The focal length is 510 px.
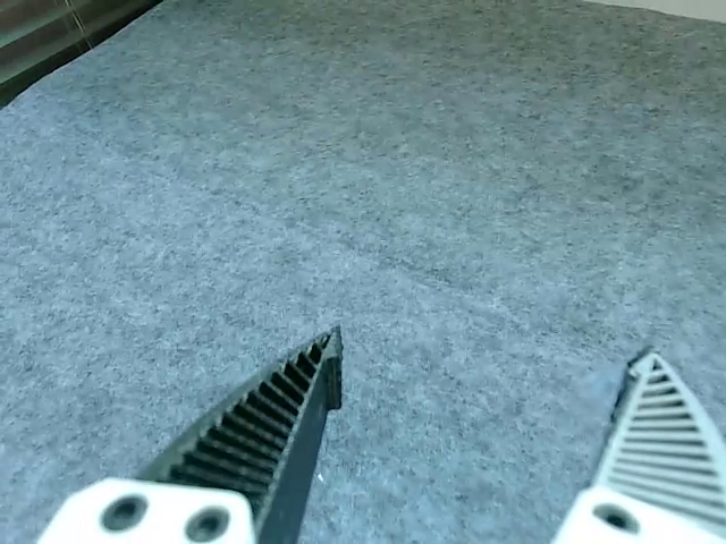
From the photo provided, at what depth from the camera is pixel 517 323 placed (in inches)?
8.94

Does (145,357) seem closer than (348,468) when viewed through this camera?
No

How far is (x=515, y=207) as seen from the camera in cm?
26.9

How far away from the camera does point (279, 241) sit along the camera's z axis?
0.271 meters

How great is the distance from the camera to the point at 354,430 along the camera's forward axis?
0.205m

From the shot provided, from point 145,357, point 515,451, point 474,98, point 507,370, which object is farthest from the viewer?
point 474,98

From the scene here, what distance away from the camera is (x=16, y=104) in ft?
1.247

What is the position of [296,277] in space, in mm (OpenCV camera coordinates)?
(-33, 2, 256)

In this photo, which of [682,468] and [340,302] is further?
[340,302]

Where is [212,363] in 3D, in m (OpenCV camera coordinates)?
(-0.067, 0.041, 0.230)

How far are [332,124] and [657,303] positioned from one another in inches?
8.32

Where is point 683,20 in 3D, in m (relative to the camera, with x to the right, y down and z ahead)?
(0.228, -0.179, 0.363)

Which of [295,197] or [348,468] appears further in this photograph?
[295,197]

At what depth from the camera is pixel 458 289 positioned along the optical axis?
0.791ft

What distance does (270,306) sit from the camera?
0.246m

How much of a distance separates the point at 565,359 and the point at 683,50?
259 millimetres

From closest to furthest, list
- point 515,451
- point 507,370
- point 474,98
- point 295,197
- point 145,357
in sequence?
point 515,451
point 507,370
point 145,357
point 295,197
point 474,98

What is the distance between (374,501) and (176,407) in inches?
3.66

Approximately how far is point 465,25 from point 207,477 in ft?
1.276

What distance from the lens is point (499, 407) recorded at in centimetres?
20.4

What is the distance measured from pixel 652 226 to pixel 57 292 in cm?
30.2

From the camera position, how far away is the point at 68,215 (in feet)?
0.983

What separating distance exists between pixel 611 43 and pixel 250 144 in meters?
0.256
